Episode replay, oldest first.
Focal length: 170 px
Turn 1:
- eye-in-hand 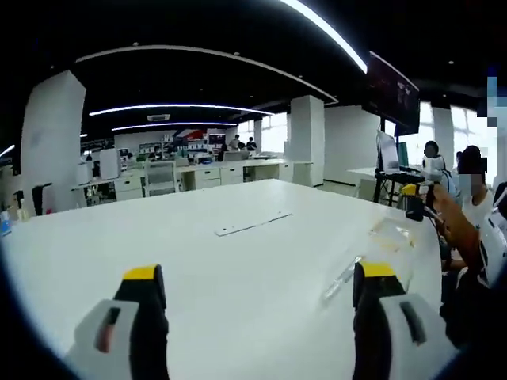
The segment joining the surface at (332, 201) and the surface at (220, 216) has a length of 0.54 m.
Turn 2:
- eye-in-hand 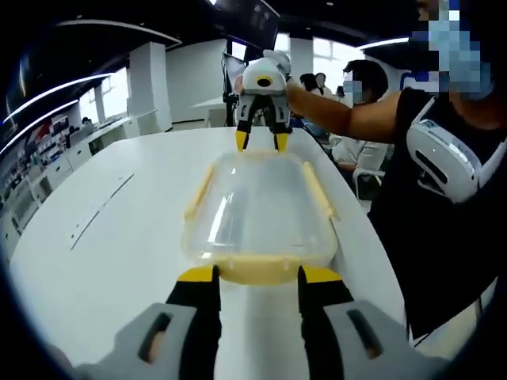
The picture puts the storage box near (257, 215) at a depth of 0.24 m.
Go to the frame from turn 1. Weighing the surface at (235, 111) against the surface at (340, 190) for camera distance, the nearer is the surface at (340, 190).
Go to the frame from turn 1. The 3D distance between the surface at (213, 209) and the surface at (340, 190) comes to 4.08 m.
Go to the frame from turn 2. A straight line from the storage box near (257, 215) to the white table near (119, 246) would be 0.24 m long.
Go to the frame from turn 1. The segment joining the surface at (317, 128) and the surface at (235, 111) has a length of 3.11 m.
